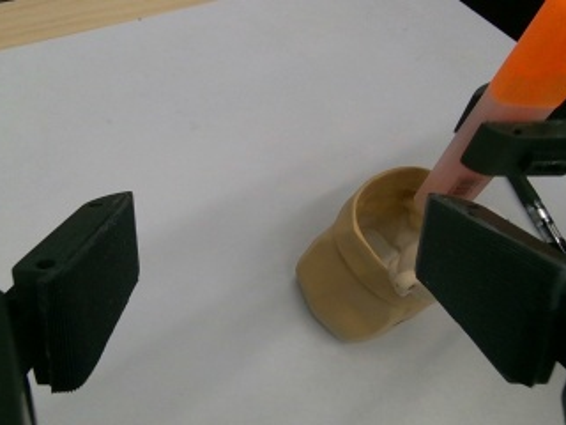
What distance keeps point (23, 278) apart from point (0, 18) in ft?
1.33

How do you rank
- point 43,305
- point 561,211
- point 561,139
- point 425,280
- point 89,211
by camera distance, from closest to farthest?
point 43,305
point 89,211
point 425,280
point 561,139
point 561,211

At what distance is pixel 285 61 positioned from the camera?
36.9 centimetres

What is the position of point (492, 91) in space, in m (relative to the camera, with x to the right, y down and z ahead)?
(0.083, -0.048, 0.158)

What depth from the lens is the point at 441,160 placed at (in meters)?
0.19

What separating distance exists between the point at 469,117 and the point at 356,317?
4.43 inches

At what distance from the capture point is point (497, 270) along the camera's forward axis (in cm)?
8.4

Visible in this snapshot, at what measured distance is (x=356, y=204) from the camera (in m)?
0.19

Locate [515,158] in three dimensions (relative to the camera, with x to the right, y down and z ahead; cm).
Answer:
(9.0, -2.1, 15.7)

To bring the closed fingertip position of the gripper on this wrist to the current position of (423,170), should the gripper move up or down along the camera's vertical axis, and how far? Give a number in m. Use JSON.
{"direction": "up", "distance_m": 0.025}

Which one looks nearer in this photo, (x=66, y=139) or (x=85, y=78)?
(x=66, y=139)

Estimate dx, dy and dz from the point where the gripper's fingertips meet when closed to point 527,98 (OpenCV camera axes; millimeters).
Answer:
(91, -45, 40)

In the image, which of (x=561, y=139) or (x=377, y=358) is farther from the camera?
(x=377, y=358)

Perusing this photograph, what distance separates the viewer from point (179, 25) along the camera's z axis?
1.191 feet

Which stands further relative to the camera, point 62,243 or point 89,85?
point 89,85

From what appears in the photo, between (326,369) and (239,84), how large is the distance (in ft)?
0.79

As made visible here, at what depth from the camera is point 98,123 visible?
0.28 meters

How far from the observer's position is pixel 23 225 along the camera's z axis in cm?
22.7

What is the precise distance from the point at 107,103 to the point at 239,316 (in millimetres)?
197

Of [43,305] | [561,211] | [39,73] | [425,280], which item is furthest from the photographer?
[561,211]

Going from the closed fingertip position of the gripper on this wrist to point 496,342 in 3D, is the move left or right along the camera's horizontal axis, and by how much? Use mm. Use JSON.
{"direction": "right", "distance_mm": 44}

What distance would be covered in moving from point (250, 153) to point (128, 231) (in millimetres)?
214

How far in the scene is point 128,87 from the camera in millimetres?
307

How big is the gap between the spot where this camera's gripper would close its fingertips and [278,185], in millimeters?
179

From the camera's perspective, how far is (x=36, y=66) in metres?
0.30

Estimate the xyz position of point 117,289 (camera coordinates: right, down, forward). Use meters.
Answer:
(-0.039, 0.018, 0.087)

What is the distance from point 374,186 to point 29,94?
26.5cm
